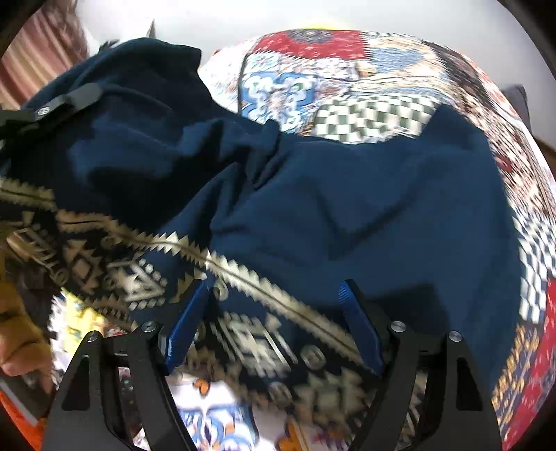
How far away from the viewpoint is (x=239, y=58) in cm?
31.8

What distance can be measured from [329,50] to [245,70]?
7.04 inches

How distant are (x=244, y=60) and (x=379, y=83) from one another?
0.251 metres

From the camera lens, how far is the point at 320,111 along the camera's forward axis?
0.269 meters

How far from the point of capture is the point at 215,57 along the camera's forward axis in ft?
1.123

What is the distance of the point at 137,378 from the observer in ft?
0.145

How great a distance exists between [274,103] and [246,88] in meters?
0.060

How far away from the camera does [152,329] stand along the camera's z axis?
0.223 ft

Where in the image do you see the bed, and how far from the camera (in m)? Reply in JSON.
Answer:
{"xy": [365, 115], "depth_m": 0.220}

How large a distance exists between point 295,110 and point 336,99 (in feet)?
0.246

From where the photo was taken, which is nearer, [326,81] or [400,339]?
[400,339]

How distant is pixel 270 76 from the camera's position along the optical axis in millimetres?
302

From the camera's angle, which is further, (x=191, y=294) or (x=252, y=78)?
(x=252, y=78)

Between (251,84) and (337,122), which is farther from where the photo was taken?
(251,84)

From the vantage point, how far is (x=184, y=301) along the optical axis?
0.287 ft

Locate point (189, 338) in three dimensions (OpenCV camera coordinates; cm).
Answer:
(-3.5, 4.7, 8.0)

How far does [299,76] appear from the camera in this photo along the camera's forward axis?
299 millimetres

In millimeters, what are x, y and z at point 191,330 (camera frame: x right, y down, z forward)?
(-36, 45, 84)
